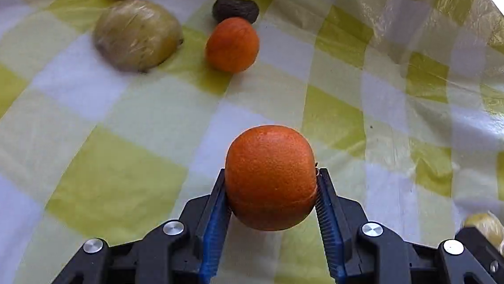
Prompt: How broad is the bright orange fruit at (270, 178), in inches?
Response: 1.4 in

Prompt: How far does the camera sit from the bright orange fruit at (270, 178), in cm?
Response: 9.5 cm

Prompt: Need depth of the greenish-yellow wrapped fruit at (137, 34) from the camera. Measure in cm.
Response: 14.7 cm

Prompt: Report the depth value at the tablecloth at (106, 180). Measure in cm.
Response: 11.0 cm

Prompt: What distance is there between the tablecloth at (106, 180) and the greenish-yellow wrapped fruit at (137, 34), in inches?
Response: 3.5 in

